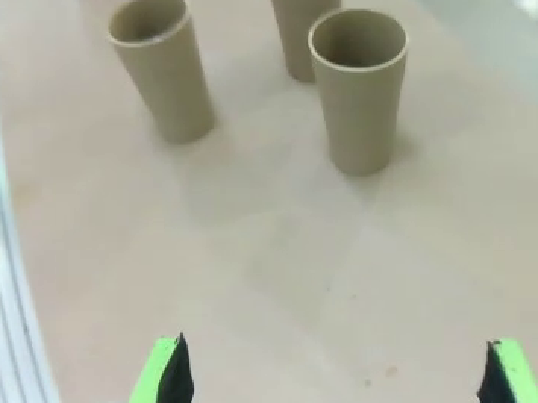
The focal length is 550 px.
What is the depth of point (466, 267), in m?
0.496
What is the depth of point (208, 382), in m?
0.459
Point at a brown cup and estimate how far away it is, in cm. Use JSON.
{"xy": [162, 55], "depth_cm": 49.7}
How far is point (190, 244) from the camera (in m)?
0.541
